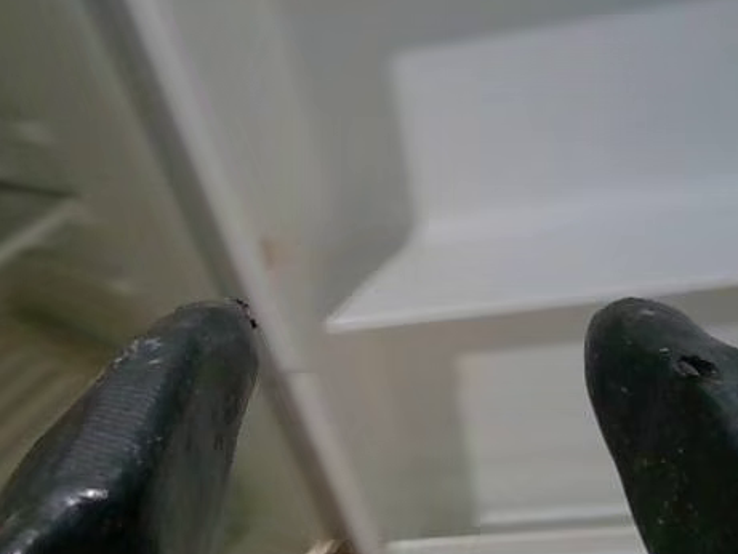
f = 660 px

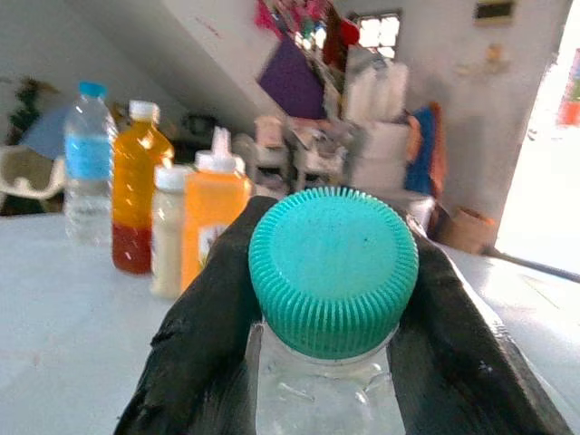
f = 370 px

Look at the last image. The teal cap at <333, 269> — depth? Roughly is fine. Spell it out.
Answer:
six centimetres
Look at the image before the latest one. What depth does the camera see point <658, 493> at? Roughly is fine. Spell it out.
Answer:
eight centimetres
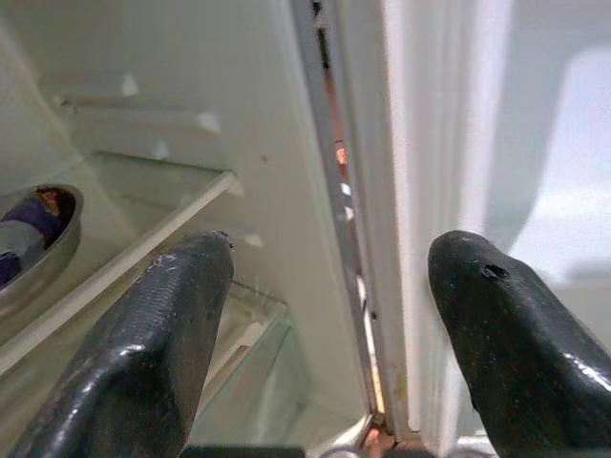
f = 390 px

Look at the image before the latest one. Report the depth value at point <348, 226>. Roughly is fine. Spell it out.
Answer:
seven centimetres
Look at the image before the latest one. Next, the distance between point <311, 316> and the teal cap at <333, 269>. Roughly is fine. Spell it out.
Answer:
one centimetre
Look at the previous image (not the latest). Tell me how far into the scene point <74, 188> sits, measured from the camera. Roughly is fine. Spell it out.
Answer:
forty-eight centimetres
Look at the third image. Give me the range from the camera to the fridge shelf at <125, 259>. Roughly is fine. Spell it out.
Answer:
thirty-one centimetres
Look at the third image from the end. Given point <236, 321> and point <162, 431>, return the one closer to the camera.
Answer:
point <162, 431>
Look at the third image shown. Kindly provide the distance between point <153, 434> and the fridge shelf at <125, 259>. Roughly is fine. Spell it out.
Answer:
twenty-seven centimetres
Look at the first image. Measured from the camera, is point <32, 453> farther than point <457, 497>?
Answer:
no
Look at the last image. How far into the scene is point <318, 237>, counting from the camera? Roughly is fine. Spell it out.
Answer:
thirty-three centimetres
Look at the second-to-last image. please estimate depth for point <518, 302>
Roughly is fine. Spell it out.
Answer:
forty-eight centimetres
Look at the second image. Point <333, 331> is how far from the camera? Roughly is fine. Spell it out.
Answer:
six centimetres
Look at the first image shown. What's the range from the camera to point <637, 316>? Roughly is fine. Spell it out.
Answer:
nine centimetres
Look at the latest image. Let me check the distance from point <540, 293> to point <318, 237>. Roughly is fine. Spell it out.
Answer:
twenty-seven centimetres
